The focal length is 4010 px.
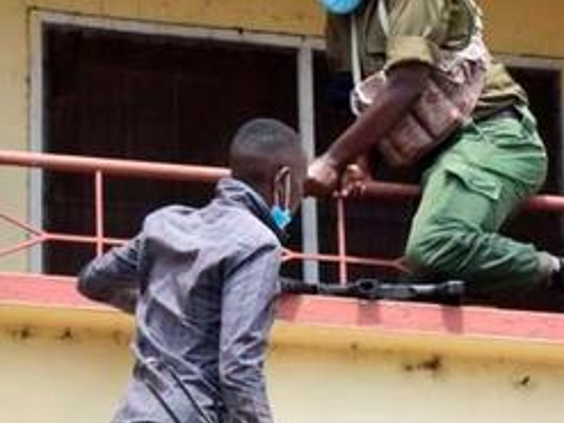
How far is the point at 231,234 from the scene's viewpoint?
1003 cm

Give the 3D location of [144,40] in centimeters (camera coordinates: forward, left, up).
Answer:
(1267, 43, 54)

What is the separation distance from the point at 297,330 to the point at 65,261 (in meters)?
1.74

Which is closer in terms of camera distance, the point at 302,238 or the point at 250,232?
the point at 250,232

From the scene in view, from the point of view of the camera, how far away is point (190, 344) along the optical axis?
9.99 meters

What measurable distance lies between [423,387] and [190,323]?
1.19 meters

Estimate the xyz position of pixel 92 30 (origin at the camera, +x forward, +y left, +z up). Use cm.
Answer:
(1263, 60, 57)

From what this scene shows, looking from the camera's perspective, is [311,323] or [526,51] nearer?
[311,323]

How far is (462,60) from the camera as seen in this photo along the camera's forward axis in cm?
1147

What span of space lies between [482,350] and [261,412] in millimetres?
1405

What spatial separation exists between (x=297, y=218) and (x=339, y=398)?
5.12 feet

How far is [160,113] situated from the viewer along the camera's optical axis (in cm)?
1262

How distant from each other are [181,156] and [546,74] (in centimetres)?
134

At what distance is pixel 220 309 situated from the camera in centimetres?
1001

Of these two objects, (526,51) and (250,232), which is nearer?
(250,232)

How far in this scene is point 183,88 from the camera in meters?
12.7

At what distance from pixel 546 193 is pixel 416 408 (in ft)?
6.97

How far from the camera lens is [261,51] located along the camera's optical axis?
12793 millimetres

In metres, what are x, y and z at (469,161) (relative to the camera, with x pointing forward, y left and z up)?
(11.33, -0.53, 0.14)

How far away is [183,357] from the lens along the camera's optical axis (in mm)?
9963

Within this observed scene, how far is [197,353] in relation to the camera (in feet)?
32.8
